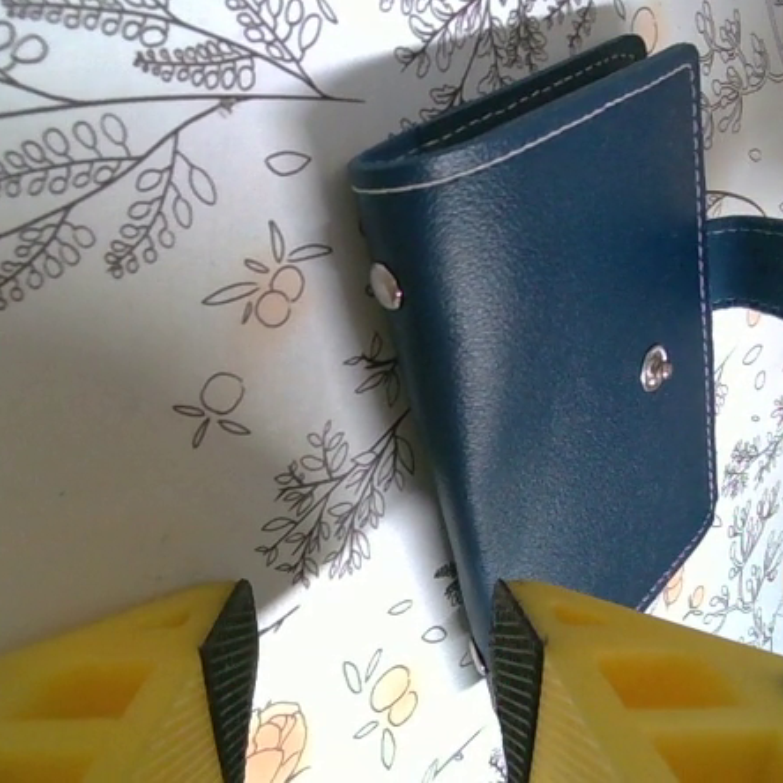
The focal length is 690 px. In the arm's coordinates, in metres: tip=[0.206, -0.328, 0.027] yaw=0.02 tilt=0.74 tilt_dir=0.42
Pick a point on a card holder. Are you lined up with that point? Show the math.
Card holder: at (552, 270)
Spot straight below the gripper: (319, 578)
Offset right in the image: about 0.030 m
Offset up in the image: about 0.045 m
Image right, in the arm's axes = (cos(yaw), sin(yaw)) = (cos(0.02), sin(0.02)) = (1.000, 0.020)
Image up, in the arm's axes = (-sin(yaw), cos(yaw)) = (-0.020, 1.000)
Move = offset right * image right + offset up * image up = 0.030 * (1.000, 0.020) + 0.045 * (-0.020, 1.000) = (0.029, 0.046) m
New position = tip + move = (0.206, -0.328) + (0.029, 0.046) = (0.235, -0.282) m
Distance to move = sqrt(0.029^2 + 0.046^2) = 0.054 m
Lined up (within 0.02 m)? 0.054 >= 0.02, so no
